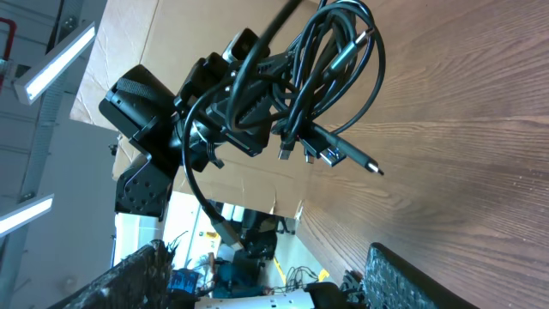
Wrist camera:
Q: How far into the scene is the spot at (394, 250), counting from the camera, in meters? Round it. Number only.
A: 0.6
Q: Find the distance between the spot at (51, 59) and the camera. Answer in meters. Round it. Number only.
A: 2.6
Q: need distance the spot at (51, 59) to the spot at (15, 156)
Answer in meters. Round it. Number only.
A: 1.5
